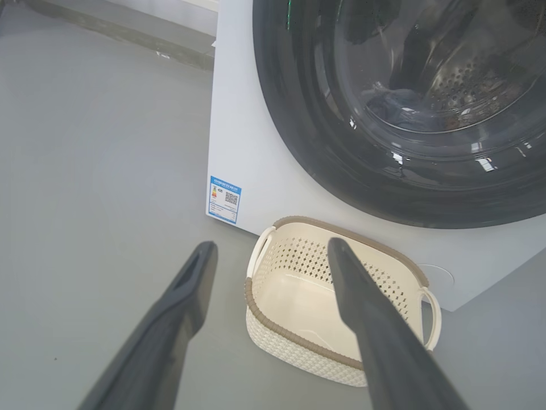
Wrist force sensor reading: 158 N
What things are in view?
A white front-loading washing machine, a cream basket with handles, a blue and white label, a grey floor and two dark gripper fingers.

Can you tell me which is farther away, the spot at (32, 196) or the washing machine door at pixel (292, 131)?
Looks like the spot at (32, 196).

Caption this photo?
Gripper above a basket beside a washer

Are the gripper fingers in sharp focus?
No, slightly blurry

Estimate depth: the spot at (206, 343). Use metres.
Roughly 0.430 m from the viewpoint.

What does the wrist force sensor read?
158 N

